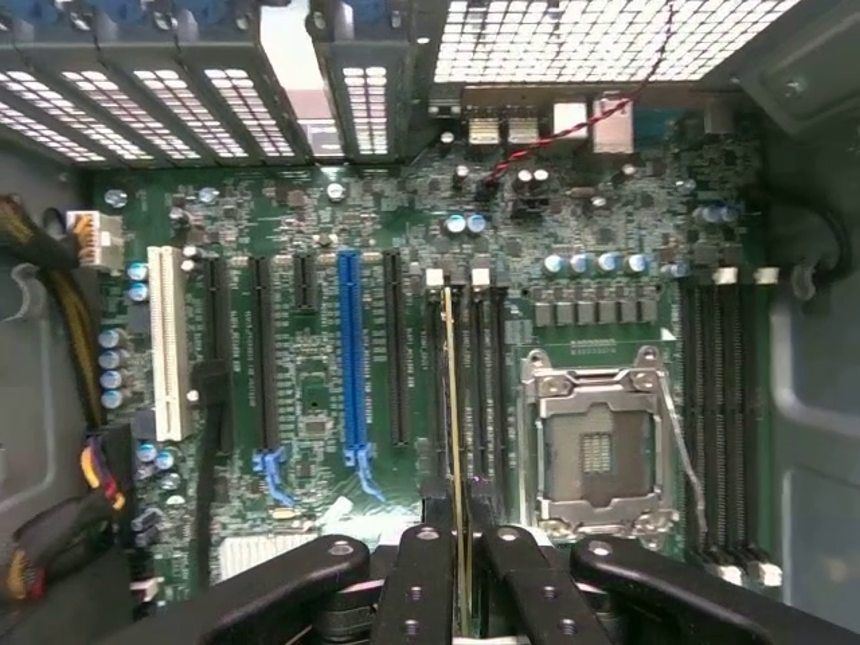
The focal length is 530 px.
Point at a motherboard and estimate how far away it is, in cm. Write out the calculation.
Position in the image: (339, 343)
Edges: (102, 379), (764, 332)
Apparent size = sqrt((764 - 102)^2 + (379 - 332)^2) = 664 px
True size: about 31.8 cm
Distance from the camera = focal length * true size / apparent size = 530 * 31.8 / 664 = 25.4 cm
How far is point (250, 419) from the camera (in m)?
0.249
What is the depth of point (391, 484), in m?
0.254
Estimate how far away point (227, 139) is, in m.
0.212
